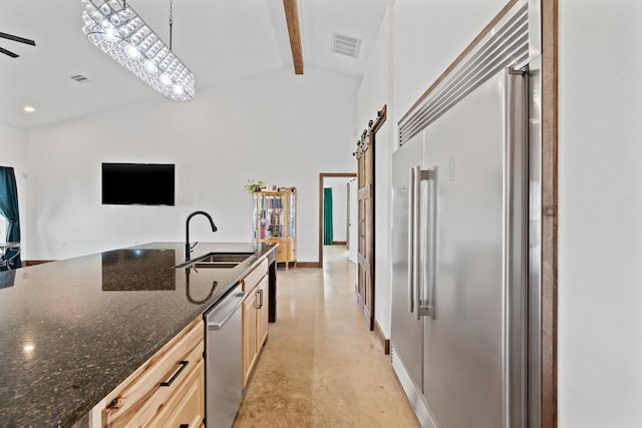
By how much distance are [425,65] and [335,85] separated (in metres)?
5.36

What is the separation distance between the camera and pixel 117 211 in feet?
23.4

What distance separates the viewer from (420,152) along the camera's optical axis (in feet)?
5.67

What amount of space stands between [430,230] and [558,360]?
771 mm

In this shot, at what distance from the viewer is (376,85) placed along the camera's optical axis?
3.81 m

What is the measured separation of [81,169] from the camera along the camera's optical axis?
7156mm

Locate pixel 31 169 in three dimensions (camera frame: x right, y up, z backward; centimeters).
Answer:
(-638, 97, -715)

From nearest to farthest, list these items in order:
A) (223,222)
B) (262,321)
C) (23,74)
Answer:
(262,321), (23,74), (223,222)

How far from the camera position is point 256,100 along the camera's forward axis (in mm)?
7125

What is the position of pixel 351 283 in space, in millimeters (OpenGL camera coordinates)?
(528, -1195, -5594)

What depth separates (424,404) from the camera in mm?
1697

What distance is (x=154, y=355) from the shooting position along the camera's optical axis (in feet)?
3.01

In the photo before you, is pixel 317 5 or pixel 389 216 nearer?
pixel 389 216

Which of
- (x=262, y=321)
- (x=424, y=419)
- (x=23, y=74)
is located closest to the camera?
(x=424, y=419)

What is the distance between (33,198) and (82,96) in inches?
110

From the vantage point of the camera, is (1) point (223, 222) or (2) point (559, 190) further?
(1) point (223, 222)

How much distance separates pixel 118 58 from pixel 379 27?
2.90 meters

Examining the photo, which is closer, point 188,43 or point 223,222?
point 188,43

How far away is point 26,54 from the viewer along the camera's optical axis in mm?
4508

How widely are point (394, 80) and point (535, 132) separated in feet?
7.08

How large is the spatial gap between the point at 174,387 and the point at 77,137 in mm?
8128

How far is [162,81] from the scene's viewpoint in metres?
2.74

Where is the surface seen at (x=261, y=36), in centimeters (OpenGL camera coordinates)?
(-99, 293, -535)
